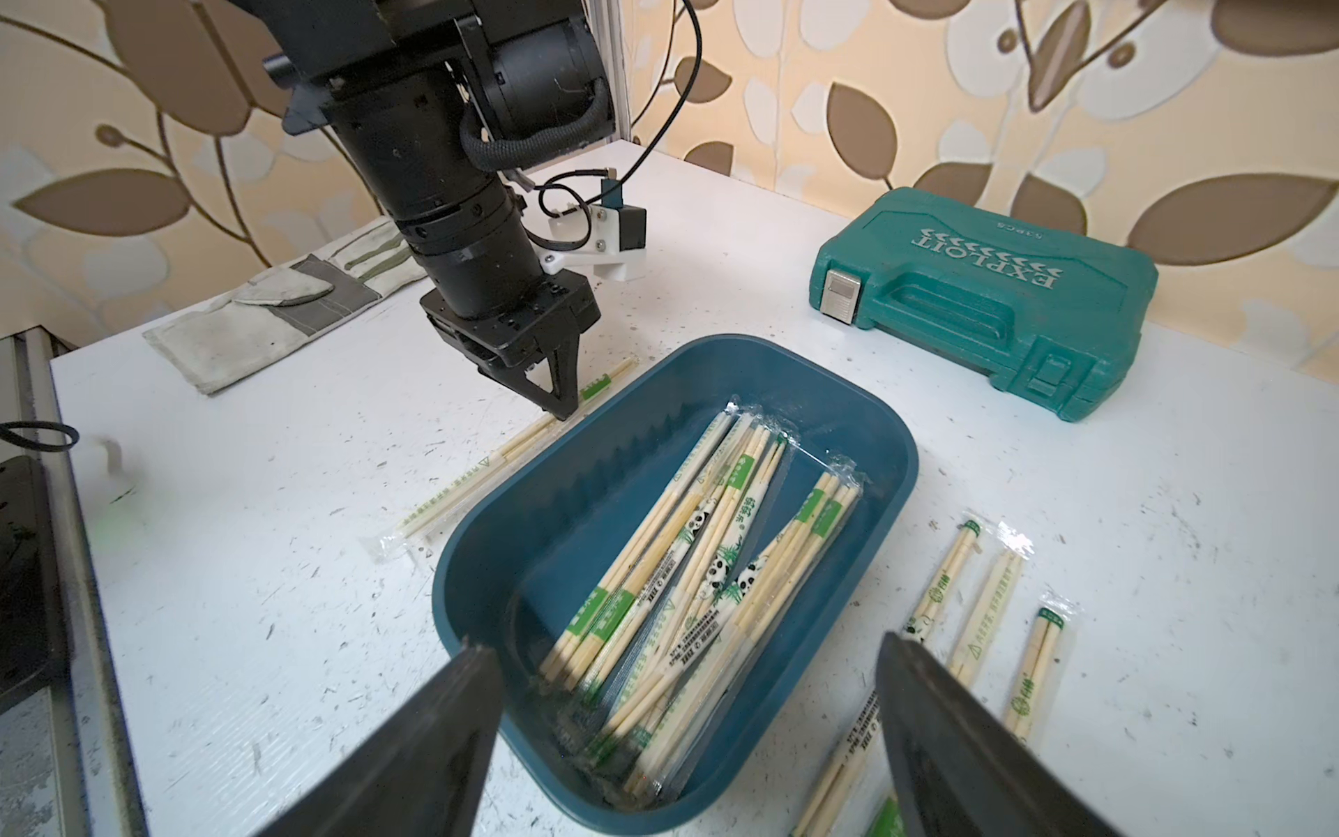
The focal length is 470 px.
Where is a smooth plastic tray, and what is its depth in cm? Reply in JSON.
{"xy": [537, 542], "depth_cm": 28.3}
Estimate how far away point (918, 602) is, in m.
0.27
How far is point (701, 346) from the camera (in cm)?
32.5
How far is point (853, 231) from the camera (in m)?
0.45
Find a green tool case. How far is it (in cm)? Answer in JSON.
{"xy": [1025, 300], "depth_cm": 37.4}
